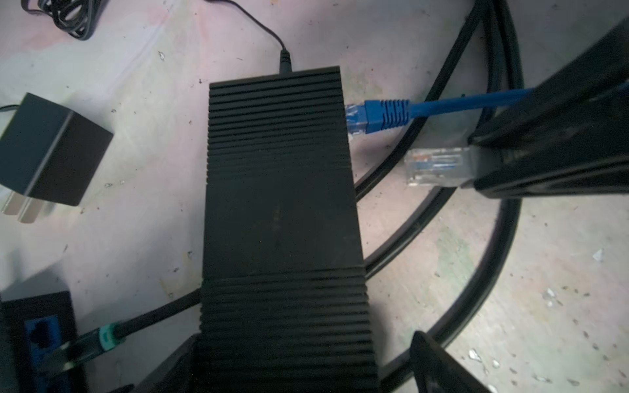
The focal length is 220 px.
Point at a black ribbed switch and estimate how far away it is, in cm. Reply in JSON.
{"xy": [282, 204], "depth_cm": 9.4}
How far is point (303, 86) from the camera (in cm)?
10.5
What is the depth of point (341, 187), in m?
0.09
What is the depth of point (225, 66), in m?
0.14
